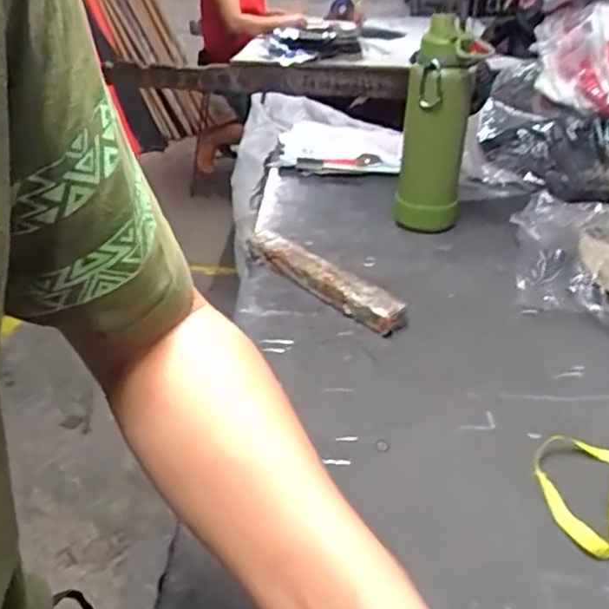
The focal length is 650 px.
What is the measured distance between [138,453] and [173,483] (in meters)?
0.034

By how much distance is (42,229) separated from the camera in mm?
279

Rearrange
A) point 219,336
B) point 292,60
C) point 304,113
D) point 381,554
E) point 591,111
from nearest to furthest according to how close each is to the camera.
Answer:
point 381,554
point 219,336
point 591,111
point 304,113
point 292,60

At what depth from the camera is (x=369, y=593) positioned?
0.261 metres

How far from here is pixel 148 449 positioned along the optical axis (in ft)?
1.146

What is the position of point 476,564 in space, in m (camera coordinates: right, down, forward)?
(0.126, 0.190, 0.473)

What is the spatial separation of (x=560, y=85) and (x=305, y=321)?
0.855 metres

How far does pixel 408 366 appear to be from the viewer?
26.87 inches

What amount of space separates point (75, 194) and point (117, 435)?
1575 mm

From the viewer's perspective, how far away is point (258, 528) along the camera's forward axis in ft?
0.966

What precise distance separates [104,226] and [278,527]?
157 mm

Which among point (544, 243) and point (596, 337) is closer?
point (596, 337)

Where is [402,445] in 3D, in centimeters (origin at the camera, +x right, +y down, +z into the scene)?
(8.9, 12.8, 58.9)

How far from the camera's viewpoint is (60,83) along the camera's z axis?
0.849ft

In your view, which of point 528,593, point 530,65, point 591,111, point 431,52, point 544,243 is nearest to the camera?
point 528,593

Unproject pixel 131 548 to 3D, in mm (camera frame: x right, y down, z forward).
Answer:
(-424, 597, 1584)

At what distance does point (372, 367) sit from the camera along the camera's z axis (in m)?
0.690

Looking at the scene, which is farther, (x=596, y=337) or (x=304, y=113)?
(x=304, y=113)

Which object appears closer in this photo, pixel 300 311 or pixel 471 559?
pixel 471 559

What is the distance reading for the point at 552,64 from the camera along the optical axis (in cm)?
128.5

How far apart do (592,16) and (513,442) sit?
1.066 meters

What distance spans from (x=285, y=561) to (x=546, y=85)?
127.0 cm

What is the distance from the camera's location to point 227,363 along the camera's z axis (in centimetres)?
35.2
